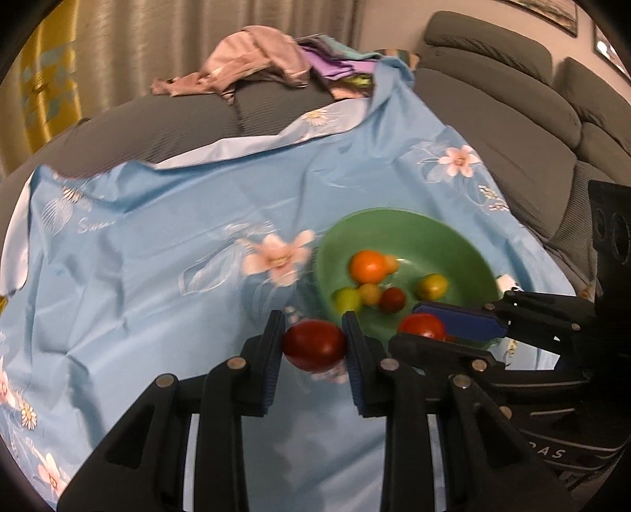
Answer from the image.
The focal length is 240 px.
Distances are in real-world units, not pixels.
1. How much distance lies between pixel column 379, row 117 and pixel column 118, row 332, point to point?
0.725 m
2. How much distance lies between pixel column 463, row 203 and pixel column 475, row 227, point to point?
0.088 m
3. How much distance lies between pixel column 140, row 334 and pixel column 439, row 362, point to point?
0.291 m
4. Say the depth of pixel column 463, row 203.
0.487 m
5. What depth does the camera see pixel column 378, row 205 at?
0.430 m
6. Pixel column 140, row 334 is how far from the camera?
0.215 m
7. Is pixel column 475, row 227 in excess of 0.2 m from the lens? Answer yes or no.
yes
